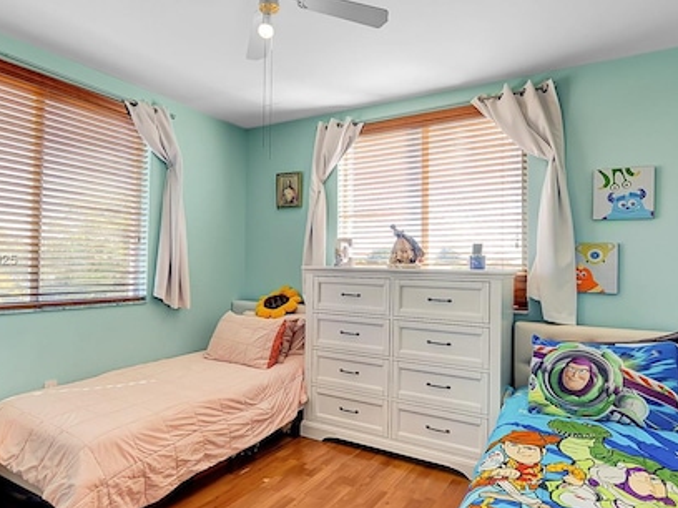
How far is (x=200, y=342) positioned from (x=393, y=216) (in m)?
1.91

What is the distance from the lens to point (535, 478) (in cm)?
155

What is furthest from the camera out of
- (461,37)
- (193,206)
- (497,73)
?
(193,206)

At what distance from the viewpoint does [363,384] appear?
308 cm

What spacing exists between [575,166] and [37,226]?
335 cm

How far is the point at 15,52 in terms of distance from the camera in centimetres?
259

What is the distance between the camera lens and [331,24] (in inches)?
94.6

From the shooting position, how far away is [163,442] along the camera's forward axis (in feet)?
7.31

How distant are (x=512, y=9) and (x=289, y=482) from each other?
110 inches

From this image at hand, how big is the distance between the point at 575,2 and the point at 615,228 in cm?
131

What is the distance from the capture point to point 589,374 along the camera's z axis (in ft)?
7.10

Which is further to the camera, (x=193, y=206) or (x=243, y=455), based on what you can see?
(x=193, y=206)

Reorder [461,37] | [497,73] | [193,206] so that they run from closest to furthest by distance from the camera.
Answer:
[461,37] < [497,73] < [193,206]

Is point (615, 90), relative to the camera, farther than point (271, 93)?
No

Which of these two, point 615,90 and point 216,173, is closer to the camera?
point 615,90

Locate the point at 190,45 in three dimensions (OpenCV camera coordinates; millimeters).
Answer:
(-871, -1219, 2651)

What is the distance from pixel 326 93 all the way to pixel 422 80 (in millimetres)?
715

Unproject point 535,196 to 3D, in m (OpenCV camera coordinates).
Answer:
(1.30, -0.38, 2.99)

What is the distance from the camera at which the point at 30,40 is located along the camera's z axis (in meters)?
2.62

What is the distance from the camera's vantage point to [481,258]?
2919 mm

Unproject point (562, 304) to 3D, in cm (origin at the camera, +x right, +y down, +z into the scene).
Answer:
(139, 32, 280)

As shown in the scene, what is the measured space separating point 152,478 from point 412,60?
2.74m

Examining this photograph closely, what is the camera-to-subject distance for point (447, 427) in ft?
9.10
